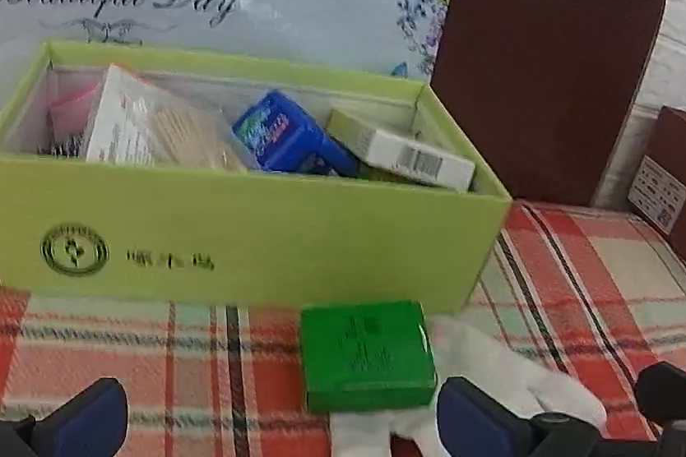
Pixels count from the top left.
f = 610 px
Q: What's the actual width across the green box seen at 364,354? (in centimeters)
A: 6.2 centimetres
